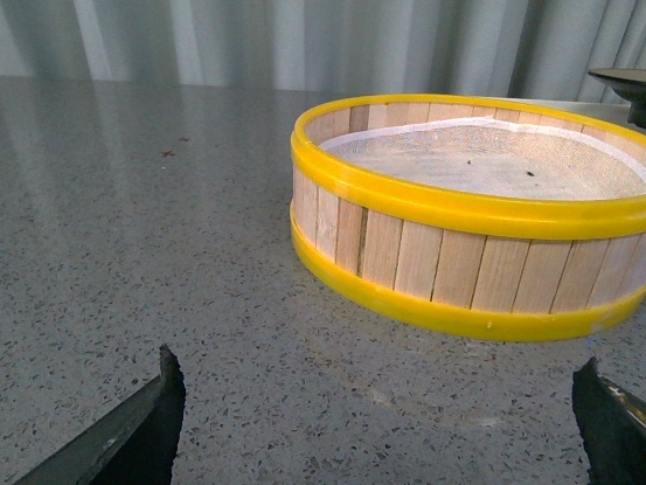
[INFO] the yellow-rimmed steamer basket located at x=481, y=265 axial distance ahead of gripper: 9.9 cm.
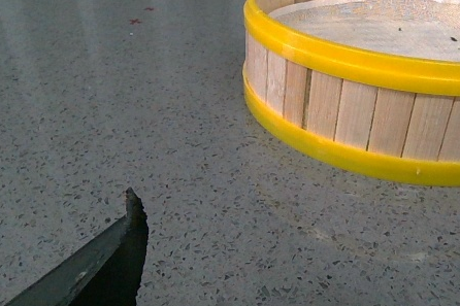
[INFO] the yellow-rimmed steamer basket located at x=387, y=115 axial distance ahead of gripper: 10.3 cm.
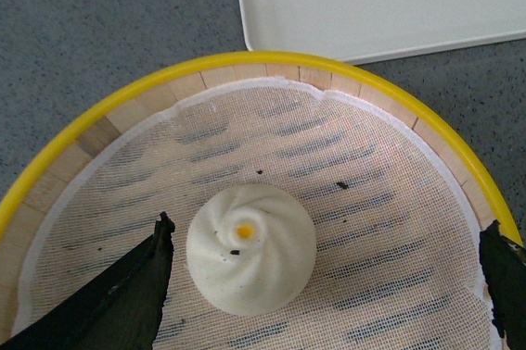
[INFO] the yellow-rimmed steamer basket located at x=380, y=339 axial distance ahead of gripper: 2.2 cm.
